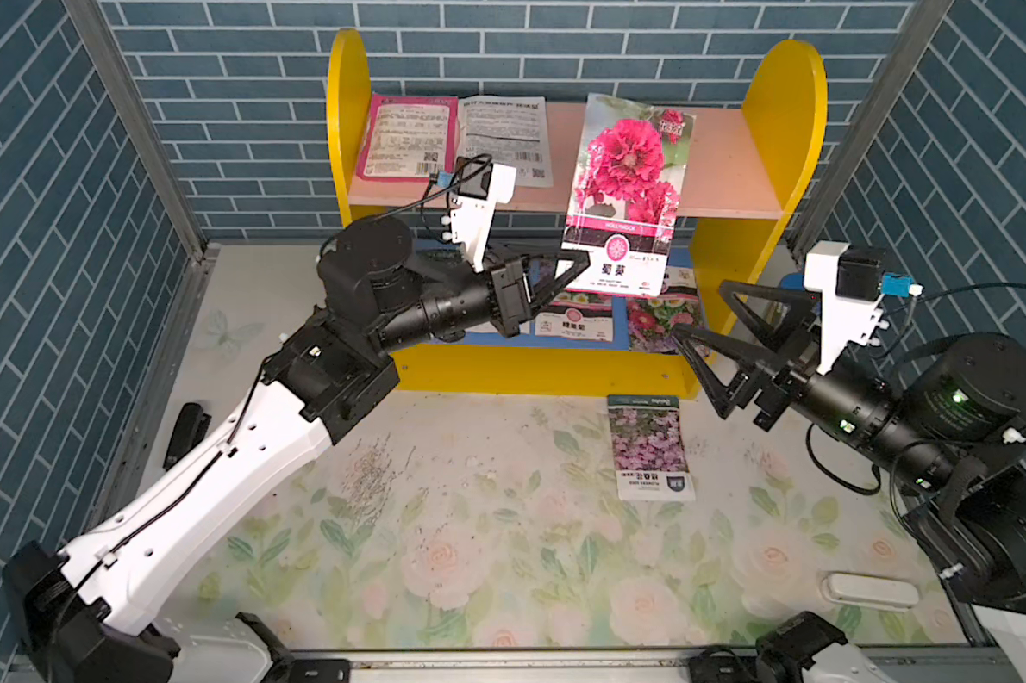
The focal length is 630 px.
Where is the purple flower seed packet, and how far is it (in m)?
(651, 461), 0.941 m
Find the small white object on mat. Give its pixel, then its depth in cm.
(855, 588), 80.1 cm
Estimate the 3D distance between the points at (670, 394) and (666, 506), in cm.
18.5
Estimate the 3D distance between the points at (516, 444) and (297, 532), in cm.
33.7
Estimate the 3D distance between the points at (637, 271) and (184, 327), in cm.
85.2
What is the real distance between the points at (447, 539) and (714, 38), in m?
0.831
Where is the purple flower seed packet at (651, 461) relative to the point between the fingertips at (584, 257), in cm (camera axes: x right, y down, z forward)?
16.2, 27.8, 36.7
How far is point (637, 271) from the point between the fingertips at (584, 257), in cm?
5.9
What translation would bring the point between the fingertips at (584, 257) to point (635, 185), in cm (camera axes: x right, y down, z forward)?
4.7, -6.6, 0.2
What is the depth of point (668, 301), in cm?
95.7
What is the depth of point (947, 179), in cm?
89.4
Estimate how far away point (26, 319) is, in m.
0.800
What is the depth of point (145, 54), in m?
0.969
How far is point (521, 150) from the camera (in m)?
0.763
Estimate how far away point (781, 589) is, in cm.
83.6
